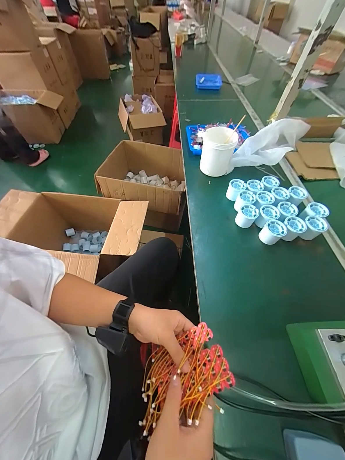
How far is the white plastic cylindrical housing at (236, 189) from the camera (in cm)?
56.9
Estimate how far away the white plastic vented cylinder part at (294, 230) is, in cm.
48.1
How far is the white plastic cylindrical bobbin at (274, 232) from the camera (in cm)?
47.4
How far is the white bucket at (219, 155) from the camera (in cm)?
60.8
